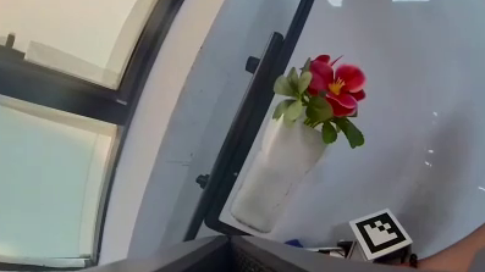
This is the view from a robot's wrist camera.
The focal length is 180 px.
The breadth of the white vase is about 6.1 centimetres.
The distance between the lens and the white vase is 20.4 centimetres.
